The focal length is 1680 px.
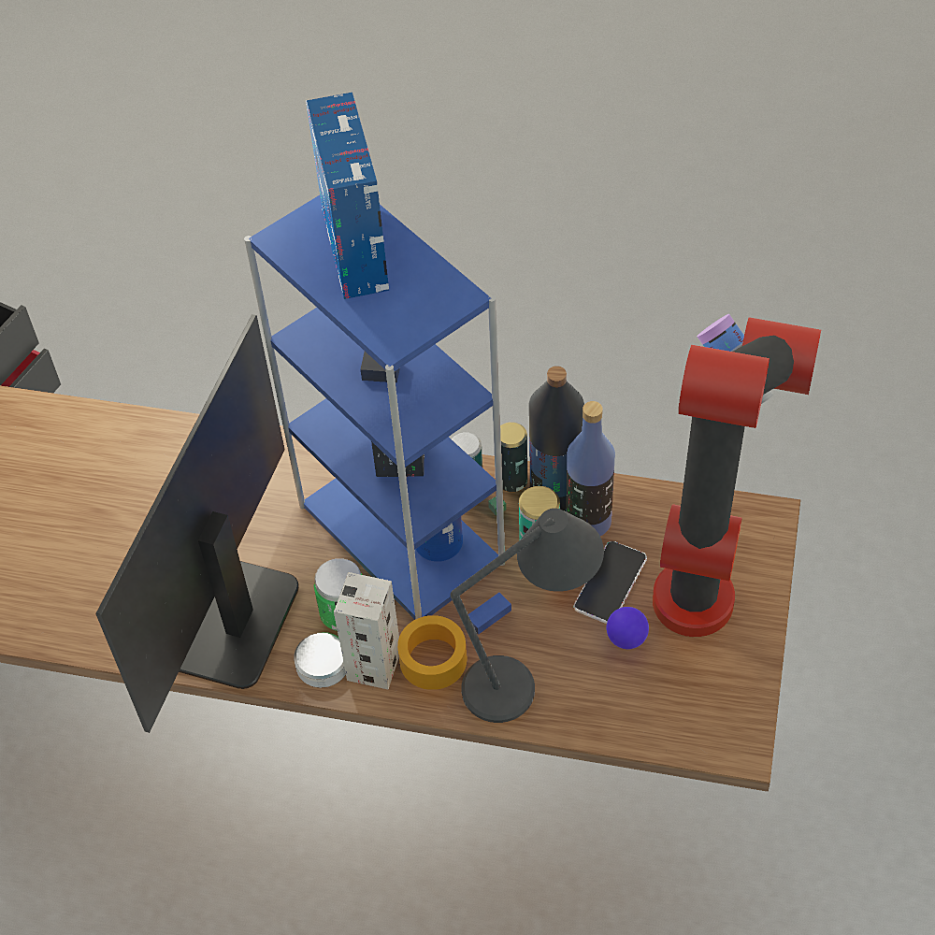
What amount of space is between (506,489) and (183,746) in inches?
39.92

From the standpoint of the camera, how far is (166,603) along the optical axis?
242.0 centimetres

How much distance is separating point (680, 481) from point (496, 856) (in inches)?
38.62

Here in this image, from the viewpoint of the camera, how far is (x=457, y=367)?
2.45m

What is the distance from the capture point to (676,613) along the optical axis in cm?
265.7

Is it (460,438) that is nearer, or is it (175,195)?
(460,438)

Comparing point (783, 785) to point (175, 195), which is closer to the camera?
point (783, 785)

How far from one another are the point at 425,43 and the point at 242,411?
2.41 metres

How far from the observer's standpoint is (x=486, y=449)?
3.84 m

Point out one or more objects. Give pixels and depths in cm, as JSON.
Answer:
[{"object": "bottle", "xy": [591, 471], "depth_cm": 263.8}, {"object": "ball", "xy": [627, 627], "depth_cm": 261.4}]

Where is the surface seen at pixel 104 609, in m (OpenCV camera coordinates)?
(-0.478, 0.186, 2.208)

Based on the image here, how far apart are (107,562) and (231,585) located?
314 millimetres

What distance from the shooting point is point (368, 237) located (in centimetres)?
217.0

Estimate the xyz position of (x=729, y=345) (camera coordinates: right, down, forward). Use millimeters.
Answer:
(418, -194, 2675)

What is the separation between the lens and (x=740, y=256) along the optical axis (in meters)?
4.16

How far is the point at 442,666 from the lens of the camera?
2.60 metres

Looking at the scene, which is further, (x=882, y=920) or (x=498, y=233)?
(x=498, y=233)

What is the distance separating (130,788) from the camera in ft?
11.05
